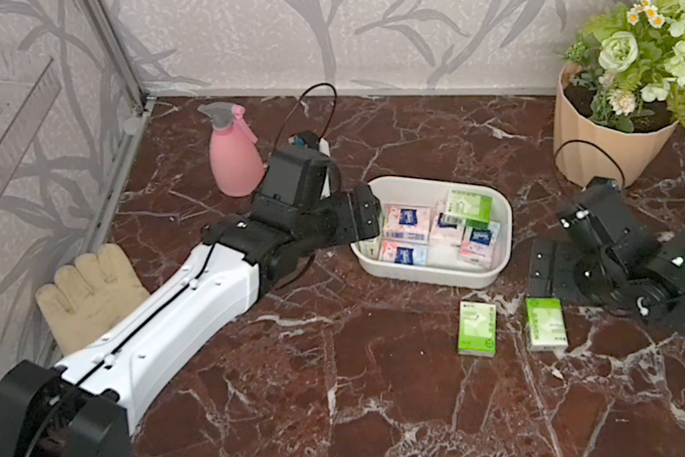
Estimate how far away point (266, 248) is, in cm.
59.1
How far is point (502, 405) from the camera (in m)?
0.856
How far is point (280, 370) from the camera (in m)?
0.886
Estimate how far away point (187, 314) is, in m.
0.514
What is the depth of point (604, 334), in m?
0.925
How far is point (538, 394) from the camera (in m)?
0.865
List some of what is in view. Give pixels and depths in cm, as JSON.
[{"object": "pink spray bottle", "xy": [237, 168], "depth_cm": 104.7}, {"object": "artificial green white flowers", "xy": [636, 55], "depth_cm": 89.7}]
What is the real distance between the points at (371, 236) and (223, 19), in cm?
57.8
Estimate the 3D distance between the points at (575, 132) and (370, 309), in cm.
41.9
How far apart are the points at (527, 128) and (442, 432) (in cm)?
57.5
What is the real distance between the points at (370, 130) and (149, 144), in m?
0.411
